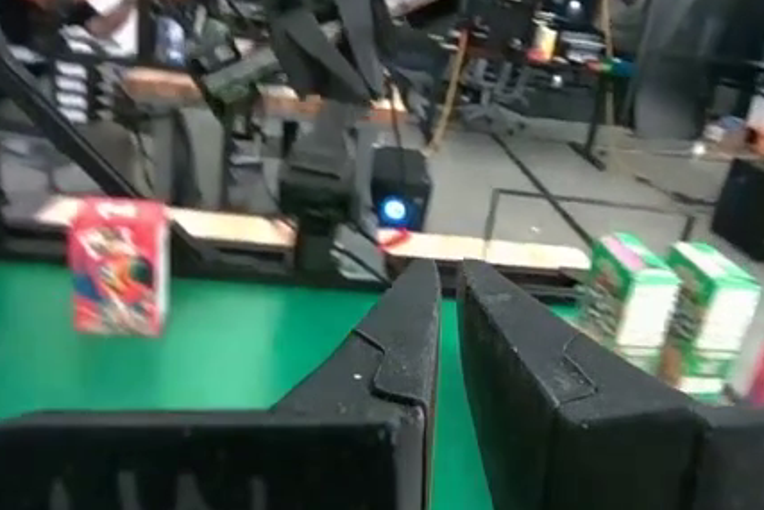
### Judging by the image, how wide do you think the red box at <117, 229> is?
8.2 cm.

### Let me know the depth of the red box at <117, 229>.
50.6 cm.

### How far does the camera sit from the green cereal box at <630, 287>?
44.8 cm.

